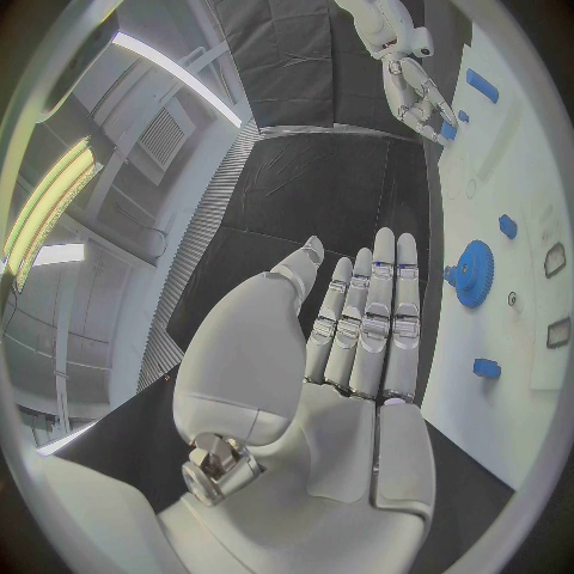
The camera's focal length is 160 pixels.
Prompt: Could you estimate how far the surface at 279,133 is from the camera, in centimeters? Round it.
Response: around 110 centimeters

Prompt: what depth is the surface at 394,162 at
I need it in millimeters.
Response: around 701 millimeters

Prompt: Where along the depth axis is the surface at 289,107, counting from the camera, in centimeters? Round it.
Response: around 90 centimeters

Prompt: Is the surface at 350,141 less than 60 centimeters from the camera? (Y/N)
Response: N

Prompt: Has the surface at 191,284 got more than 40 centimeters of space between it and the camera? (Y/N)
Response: Y

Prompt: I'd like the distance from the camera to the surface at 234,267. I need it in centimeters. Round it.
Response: around 88 centimeters

